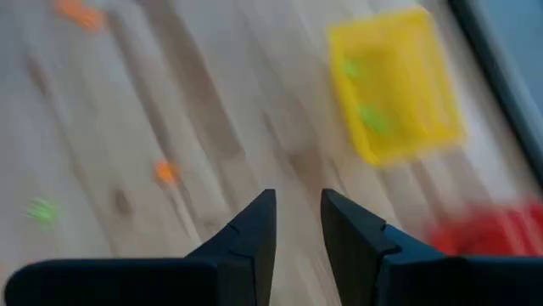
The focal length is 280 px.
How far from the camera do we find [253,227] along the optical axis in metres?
0.072

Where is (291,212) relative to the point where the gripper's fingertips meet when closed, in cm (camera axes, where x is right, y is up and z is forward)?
(0.6, -5.1, 21.6)

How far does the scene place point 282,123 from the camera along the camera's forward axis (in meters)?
0.332

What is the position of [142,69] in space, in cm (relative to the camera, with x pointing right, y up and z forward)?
(-16.0, 10.0, 32.6)

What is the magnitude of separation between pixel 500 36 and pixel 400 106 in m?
0.162

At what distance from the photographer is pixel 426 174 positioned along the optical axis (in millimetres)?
339

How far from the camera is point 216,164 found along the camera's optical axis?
0.324 m

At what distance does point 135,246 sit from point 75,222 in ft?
0.240

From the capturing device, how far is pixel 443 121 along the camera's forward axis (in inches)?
12.03

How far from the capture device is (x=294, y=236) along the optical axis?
32.4 centimetres

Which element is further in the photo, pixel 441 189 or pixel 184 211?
pixel 441 189

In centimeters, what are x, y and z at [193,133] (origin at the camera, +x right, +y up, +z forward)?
(-9.9, 2.4, 32.4)

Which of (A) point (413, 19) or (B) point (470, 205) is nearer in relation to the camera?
(A) point (413, 19)

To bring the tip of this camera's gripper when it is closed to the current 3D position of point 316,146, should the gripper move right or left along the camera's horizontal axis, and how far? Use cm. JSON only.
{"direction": "right", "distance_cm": 3.6}

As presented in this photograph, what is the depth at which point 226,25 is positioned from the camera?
33.6 cm

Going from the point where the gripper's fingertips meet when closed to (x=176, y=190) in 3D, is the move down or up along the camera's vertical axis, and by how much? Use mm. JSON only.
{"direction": "down", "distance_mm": 25}

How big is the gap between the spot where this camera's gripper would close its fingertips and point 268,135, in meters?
0.226

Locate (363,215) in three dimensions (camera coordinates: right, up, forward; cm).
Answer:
(2.6, -1.8, 8.1)

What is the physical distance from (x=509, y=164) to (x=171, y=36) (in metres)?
0.452

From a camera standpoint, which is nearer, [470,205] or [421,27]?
[421,27]

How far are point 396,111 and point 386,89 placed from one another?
0.099 ft

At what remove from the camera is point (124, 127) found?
32.0 cm

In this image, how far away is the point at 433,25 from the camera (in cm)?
35.2

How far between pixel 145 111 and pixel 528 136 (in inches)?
18.63

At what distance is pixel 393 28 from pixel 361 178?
0.579 feet
